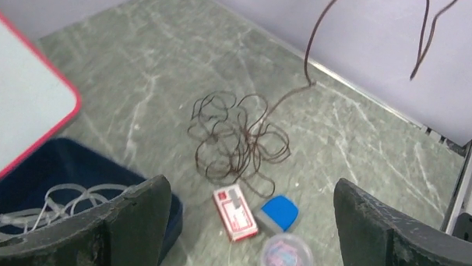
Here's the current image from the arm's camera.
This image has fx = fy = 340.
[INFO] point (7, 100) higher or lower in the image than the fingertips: higher
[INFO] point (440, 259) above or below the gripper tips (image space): below
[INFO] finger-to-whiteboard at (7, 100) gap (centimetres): 39.2
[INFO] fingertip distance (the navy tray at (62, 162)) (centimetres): 37.9
